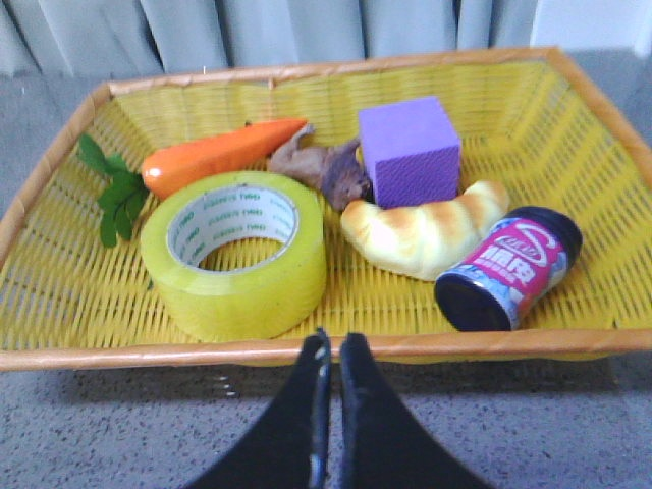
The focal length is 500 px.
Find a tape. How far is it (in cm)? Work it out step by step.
Position in the image: (257, 301)
Edges: (145, 262), (323, 249)
Size in the image = √((323 - 145)² + (262 - 249)²) = 178 px
Physical size ≈ 10.3 cm
Distance = focal length × physical size / size in the image = 500 × 10.3 / 178 = 28.9 cm
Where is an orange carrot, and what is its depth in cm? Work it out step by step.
Position in the image: (170, 168)
Edges: (143, 181), (304, 119)
Size in the image = √((304 - 143)² + (181 - 119)²) = 173 px
Physical size ≈ 13.9 cm
Distance = focal length × physical size / size in the image = 500 × 13.9 / 173 = 40.2 cm
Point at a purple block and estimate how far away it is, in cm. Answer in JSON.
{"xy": [411, 145], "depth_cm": 33.8}
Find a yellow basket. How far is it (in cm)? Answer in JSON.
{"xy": [540, 131], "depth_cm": 39.0}
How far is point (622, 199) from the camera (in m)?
0.296
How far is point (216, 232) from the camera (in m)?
0.352
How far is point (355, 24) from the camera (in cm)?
56.3
